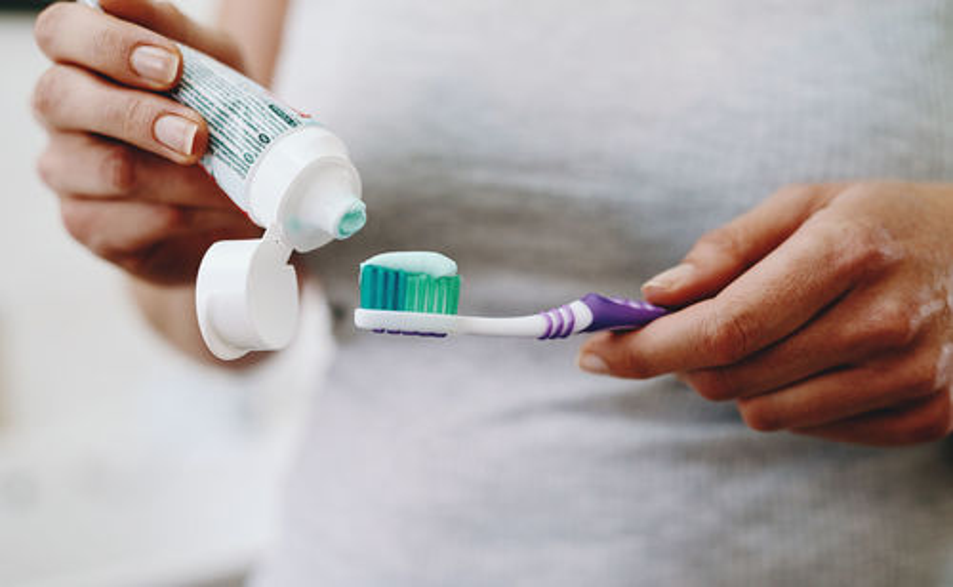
### Can the hand, opened 4 cm, get around the tube cap at (x=246, y=296)?
A. No
B. Yes
B

### The toothbrush is how far from the camera?
A. 33.5 cm
B. 17.8 cm
C. 9.5 cm
A

